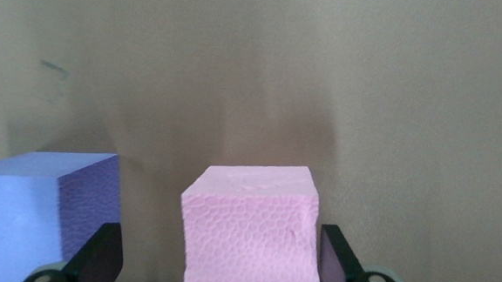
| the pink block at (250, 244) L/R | right |
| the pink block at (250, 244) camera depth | 6 inches |
